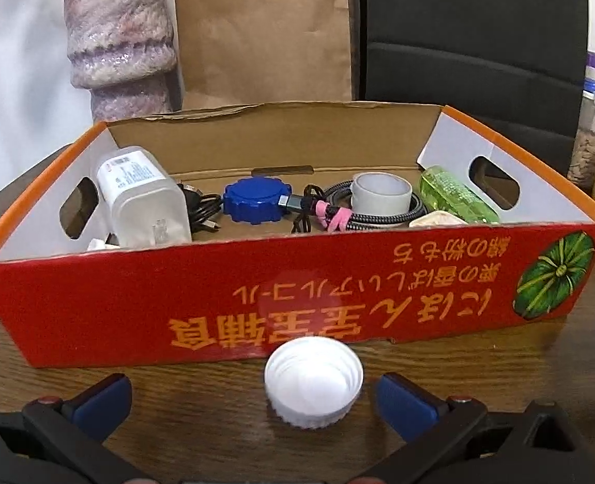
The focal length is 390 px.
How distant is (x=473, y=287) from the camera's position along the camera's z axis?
0.169 metres

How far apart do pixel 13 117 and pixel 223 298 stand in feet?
2.131

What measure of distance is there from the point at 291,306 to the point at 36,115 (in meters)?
0.618

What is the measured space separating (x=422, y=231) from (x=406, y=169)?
0.254 meters

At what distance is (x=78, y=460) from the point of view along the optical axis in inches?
2.26

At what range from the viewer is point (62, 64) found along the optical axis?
0.475m

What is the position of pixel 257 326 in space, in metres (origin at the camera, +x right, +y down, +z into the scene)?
(-0.017, 0.036, 0.162)

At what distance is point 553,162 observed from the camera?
37.0 cm

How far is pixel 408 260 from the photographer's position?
6.03 inches

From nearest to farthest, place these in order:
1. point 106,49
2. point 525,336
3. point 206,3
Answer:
point 525,336, point 106,49, point 206,3

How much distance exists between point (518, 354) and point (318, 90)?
0.334 m

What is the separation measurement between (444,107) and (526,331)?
0.786ft

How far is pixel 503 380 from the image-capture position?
16.5cm

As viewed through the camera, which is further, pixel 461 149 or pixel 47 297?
pixel 461 149

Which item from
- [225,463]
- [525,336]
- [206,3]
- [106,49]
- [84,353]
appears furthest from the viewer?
[206,3]

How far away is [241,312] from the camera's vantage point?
6.13 inches

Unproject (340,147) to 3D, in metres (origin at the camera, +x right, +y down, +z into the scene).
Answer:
(0.042, -0.091, 0.362)

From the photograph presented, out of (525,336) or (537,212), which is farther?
(537,212)

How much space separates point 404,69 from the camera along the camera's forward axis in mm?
352

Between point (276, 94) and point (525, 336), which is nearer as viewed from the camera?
point (525, 336)

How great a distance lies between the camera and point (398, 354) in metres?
0.181

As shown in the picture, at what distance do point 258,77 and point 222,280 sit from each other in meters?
0.333

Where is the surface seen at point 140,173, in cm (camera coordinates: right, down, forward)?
(-8.8, -4.0, 20.4)
